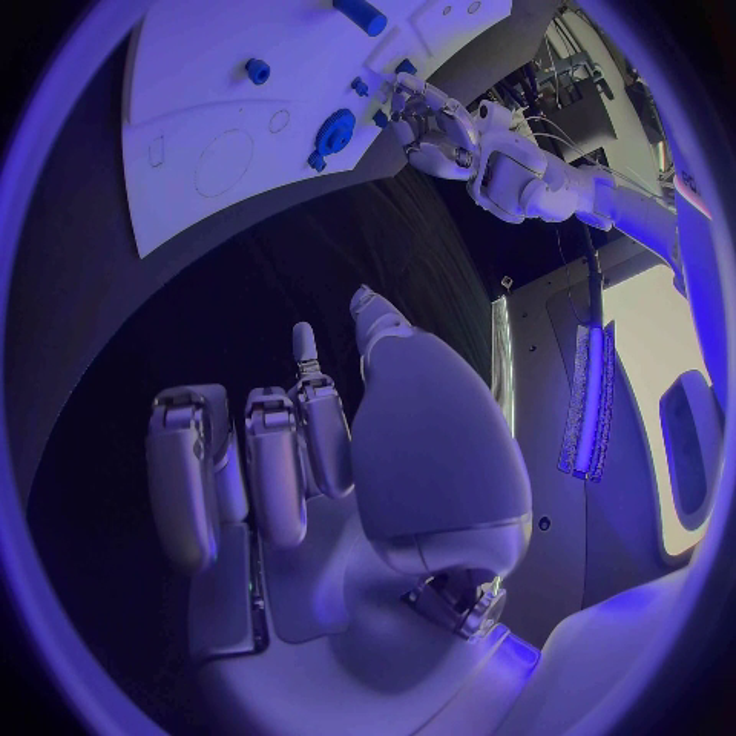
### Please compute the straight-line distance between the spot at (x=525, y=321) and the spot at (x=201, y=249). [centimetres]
~291.2 centimetres

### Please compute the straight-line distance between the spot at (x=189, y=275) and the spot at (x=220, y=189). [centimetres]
~12.0 centimetres

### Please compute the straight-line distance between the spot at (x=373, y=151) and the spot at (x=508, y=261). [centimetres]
~300.6 centimetres

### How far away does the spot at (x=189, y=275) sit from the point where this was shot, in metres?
~0.213 metres

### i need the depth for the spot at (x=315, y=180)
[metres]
~0.310 metres

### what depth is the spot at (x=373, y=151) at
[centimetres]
~36.4 centimetres

